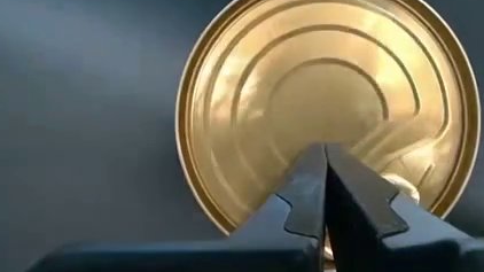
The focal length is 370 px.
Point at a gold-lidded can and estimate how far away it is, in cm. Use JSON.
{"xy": [328, 62], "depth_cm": 11.0}
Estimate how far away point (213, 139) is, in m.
0.110
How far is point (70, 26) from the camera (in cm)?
12.5
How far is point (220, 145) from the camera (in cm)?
10.9
